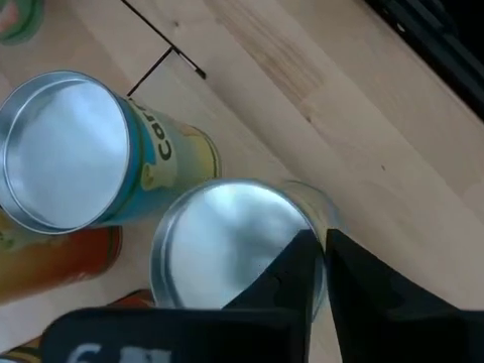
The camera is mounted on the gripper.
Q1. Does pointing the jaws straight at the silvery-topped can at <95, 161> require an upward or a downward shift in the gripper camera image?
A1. up

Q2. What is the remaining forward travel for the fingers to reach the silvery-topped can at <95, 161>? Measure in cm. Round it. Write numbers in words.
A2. three centimetres

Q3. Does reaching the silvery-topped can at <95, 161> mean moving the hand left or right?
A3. left

